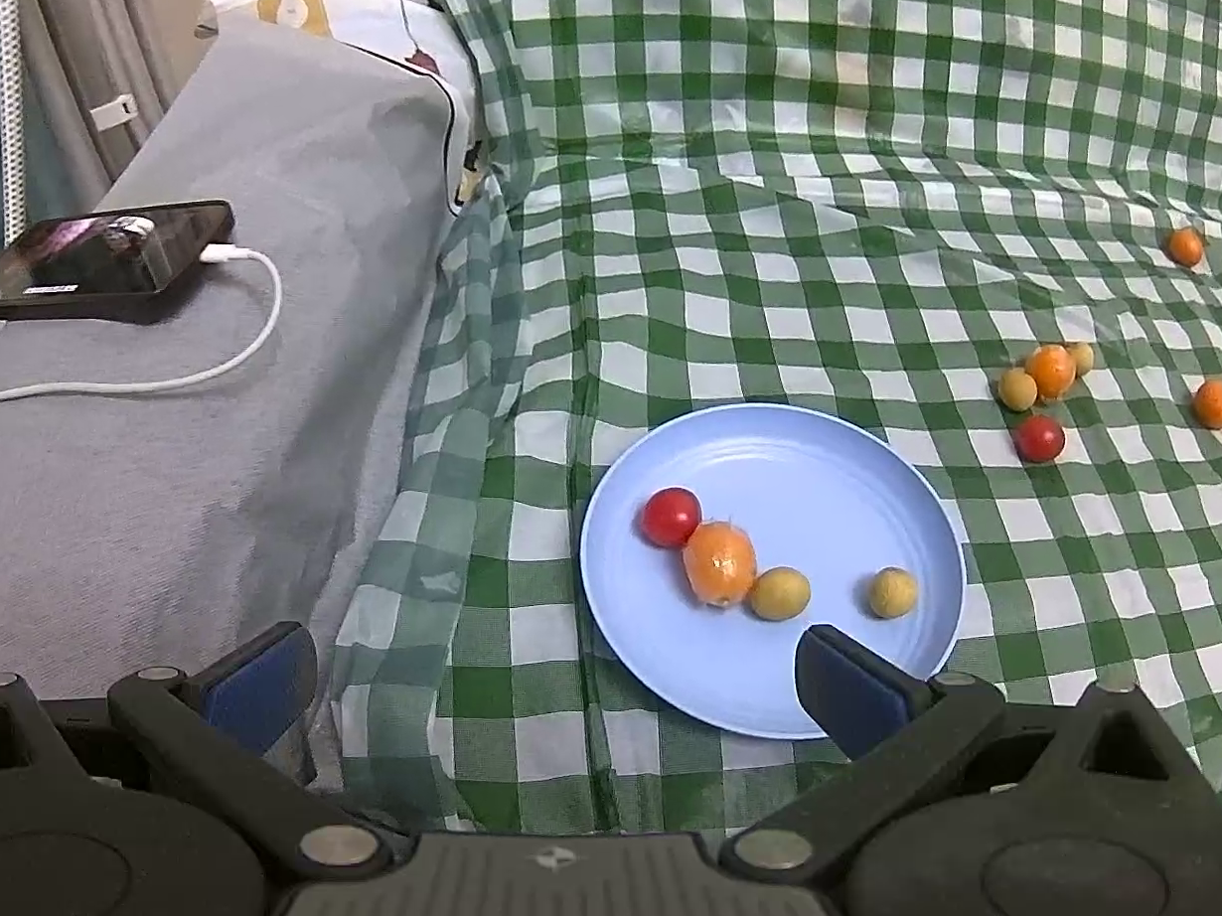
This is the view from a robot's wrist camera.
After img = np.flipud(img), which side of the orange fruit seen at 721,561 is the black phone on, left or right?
left
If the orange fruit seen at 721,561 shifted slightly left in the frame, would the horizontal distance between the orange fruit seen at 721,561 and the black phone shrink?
yes
